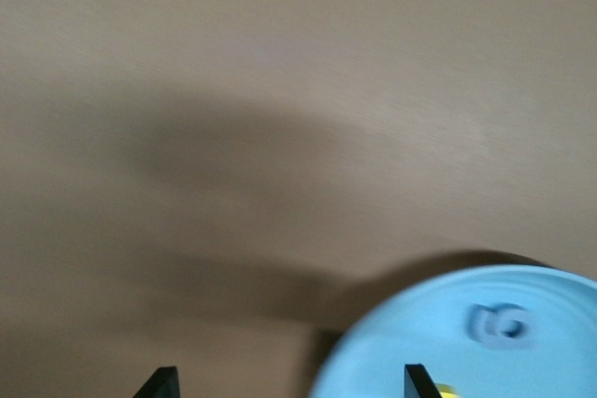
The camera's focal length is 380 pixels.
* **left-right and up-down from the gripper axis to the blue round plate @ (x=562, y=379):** Right by 5.8 inches and down by 1.1 inches.
